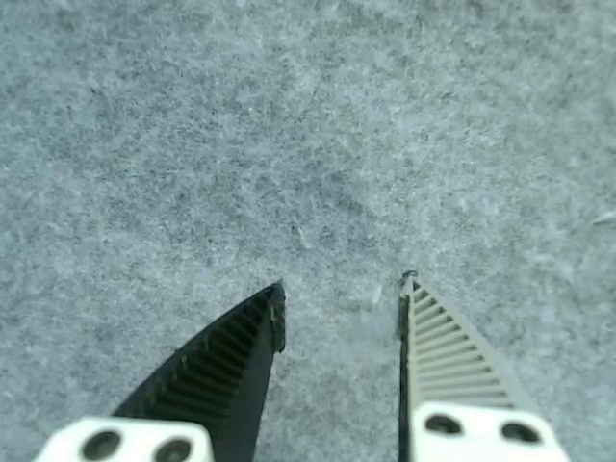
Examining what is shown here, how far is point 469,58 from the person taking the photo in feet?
0.42

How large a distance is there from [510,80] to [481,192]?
0.111 ft

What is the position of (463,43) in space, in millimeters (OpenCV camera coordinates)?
(46, -55, 128)

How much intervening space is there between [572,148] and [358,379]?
0.10 meters

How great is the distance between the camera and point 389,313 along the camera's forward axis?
142 mm

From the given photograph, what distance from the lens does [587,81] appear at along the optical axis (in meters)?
0.13

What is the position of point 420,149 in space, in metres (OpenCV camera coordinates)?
(0.034, -0.025, 0.134)

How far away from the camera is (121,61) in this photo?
0.447 ft

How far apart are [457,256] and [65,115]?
0.13 m

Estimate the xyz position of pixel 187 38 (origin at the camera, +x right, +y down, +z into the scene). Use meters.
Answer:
(-0.037, -0.059, 0.134)

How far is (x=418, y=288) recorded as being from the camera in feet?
0.39

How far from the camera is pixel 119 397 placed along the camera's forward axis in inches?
6.11

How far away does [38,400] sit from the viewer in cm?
15.7

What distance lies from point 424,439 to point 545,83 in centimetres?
11.0

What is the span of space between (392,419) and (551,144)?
101 mm

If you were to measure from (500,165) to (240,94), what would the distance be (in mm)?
83

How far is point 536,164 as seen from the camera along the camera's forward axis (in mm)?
132

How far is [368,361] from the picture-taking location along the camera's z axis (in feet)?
0.48
